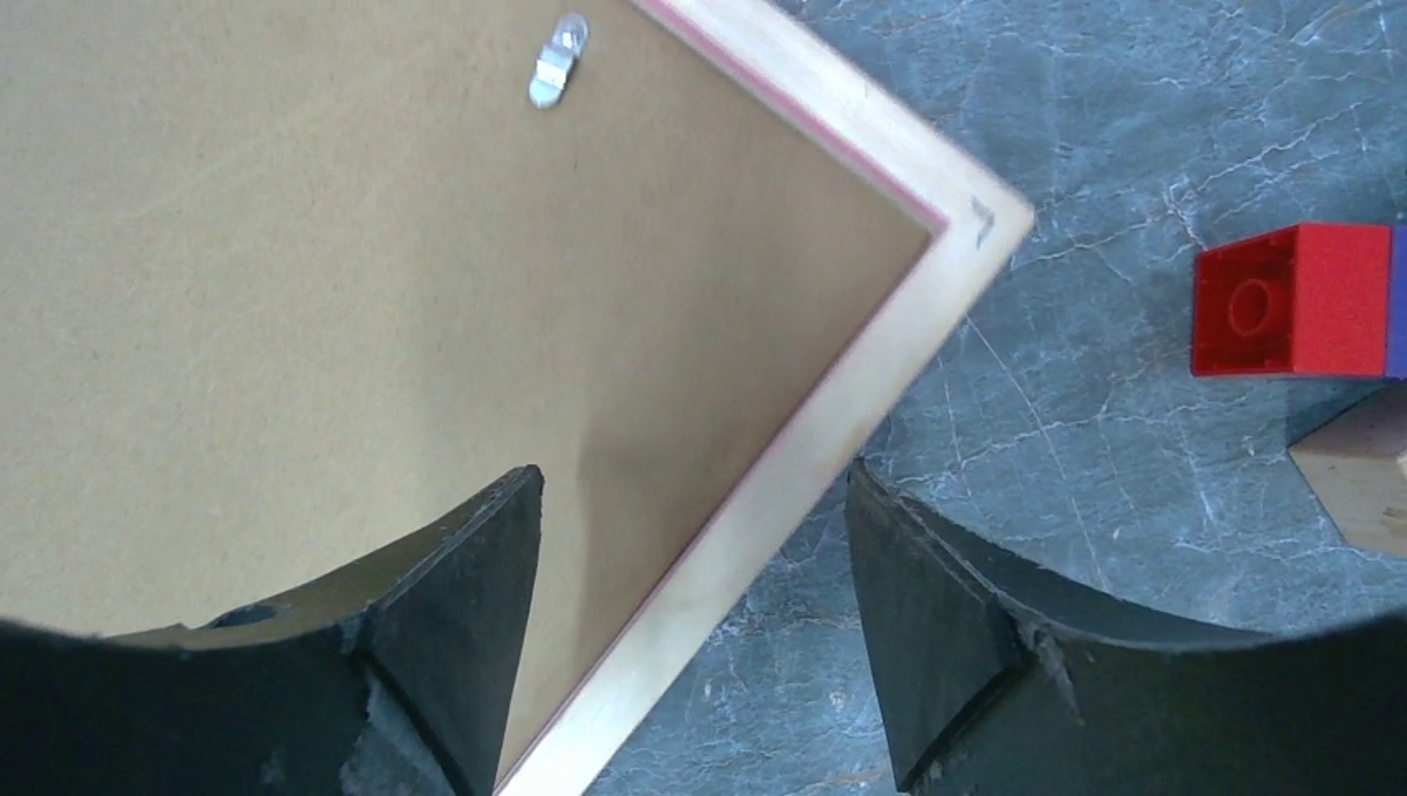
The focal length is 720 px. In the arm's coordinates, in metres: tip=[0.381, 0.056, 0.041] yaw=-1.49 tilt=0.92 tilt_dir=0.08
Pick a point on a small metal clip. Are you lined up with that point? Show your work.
Small metal clip: at (559, 57)
Going straight down, the gripper lands at: (693, 472)
Gap right in the image ≈ -0.032 m
Gap up in the image ≈ 0.100 m
Image right, in the arm's axes = (cos(yaw), sin(yaw)) = (cos(-1.49), sin(-1.49)) = (0.081, -0.997)
Image up, in the arm's axes = (-sin(yaw), cos(yaw)) = (0.997, 0.081)
Move = gap right · image right + gap up · image up = -0.032 · (0.081, -0.997) + 0.100 · (0.997, 0.081) = (0.097, 0.040) m
Goal = tip + move = (0.381, 0.056) + (0.097, 0.040) = (0.478, 0.096) m
Length of the move = √(0.097² + 0.040²) = 0.105 m
Lined up (within 0.02 m)? 0.105 ≥ 0.02, so no
